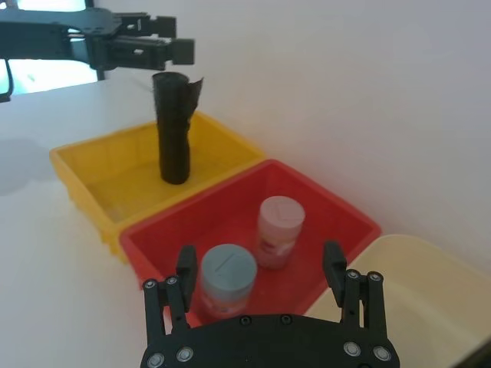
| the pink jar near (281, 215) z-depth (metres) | 0.332 |
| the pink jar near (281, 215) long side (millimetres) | 89 |
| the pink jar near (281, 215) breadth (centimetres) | 4.3 |
